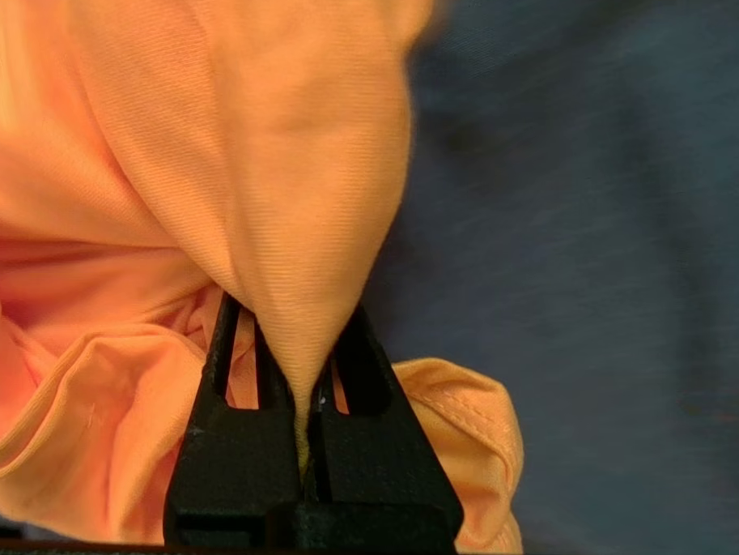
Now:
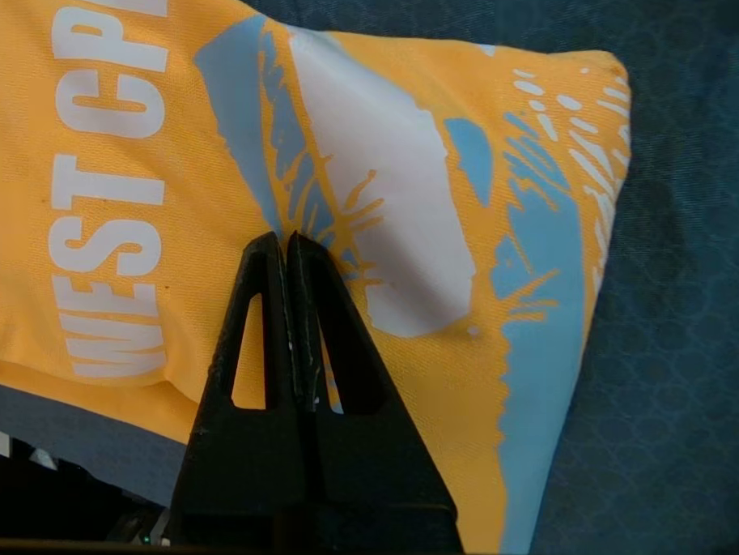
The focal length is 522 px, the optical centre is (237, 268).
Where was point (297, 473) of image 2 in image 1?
on the gripper
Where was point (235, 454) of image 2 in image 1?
on the gripper
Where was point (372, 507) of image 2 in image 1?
on the gripper
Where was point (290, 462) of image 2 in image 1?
on the gripper
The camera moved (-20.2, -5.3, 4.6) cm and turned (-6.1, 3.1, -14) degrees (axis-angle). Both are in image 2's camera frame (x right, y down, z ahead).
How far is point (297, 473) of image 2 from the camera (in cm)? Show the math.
Same point in image 1: it moves with the camera, so can't triangulate
Estimated depth ≈ 7.4 cm
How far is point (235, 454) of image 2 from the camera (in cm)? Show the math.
Same point in image 1: it moves with the camera, so can't triangulate
Estimated depth ≈ 7.7 cm
